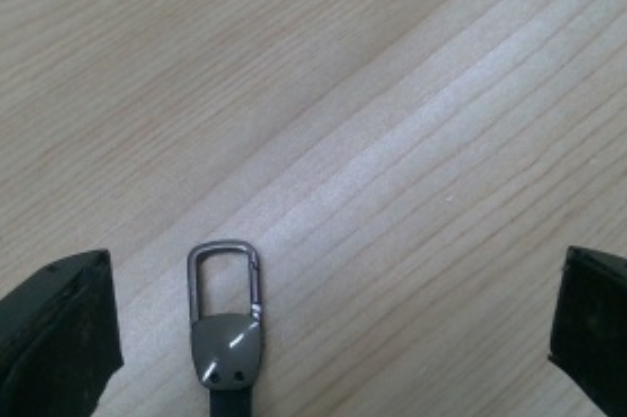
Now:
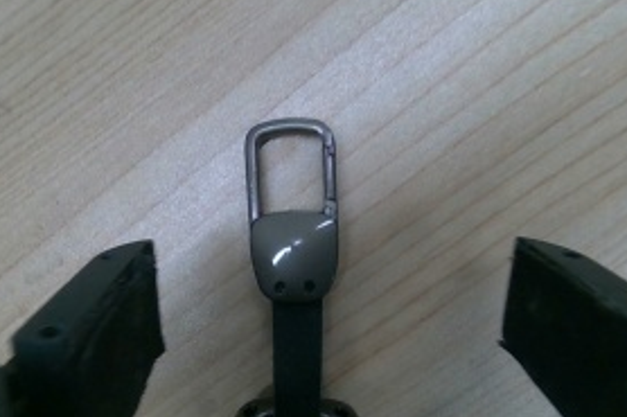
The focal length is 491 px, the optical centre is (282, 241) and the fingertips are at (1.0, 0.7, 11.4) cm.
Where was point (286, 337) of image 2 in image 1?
out of view
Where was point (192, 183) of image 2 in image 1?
[147, 293]
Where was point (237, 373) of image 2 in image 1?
out of view
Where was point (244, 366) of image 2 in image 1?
out of view
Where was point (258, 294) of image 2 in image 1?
[198, 385]
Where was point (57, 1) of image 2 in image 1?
[44, 154]
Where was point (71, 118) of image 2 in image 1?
[50, 244]
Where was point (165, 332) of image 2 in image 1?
out of view
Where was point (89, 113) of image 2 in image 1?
[64, 240]
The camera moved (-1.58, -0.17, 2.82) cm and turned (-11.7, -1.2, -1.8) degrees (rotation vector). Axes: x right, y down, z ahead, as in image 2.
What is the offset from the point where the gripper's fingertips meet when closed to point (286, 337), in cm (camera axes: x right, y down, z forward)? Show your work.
Match in image 1: out of view, so can't triangulate
Estimated depth: about 11.0 cm
Right of the camera = (x - centre x) * depth / focal length = (286 - 282) * 11.0 / 491 = 0.1 cm
Down from the camera = (y - centre y) * depth / focal length = (337 - 241) * 11.0 / 491 = 2.2 cm
From the fingertips = (right, down, depth) - fingertips = (0.1, 2.2, 11.0) - (1.0, 0.7, 11.4) = (-0.9, 1.5, -0.4) cm
Between the fingers? maybe
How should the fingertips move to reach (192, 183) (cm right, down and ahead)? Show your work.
Match in image 1: (147, 293)
Lens distortion: small
With the camera's turn undone = (147, 293) rotated by (11.7, 1.2, 1.8) degrees = (158, 188)
Parallax in x = 158 - 192 = -34 px
Pixels from centre = 158 - 282 = -124 px
Depth = (focal length * move right - pixels from centre * move ahead) / parallax = (491 * (-1.58) - (-124) * 2.82) / (-34) = (-775.78 - (-349.68)) / (-34) = -426.1 / (-34) = 12.5 cm
Right of the camera = (x - centre x) * depth / focal length = (192 - 282) * 12.5 / 491 = -2.3 cm
Down from the camera = (y - centre y) * depth / focal length = (183 - 241) * 12.5 / 491 = -1.5 cm
From the fingertips = (right, down, depth) - fingertips = (-2.3, -1.5, 12.5) - (1.0, 0.7, 11.4) = (-3.3, -2.2, 1.1) cm
Between the fingers? no
